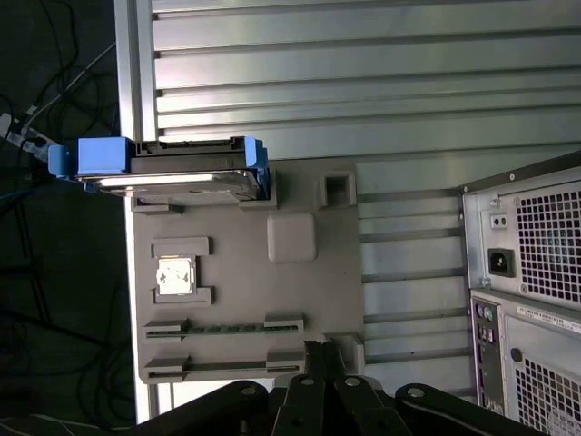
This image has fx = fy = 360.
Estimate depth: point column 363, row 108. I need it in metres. 0.357 m
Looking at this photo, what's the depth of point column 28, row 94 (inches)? 45.1 in
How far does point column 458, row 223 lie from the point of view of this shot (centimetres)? 35.6 cm
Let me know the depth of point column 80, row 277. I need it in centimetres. 113.6 cm
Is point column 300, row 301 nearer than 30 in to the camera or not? yes
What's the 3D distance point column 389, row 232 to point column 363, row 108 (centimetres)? 12.5 cm
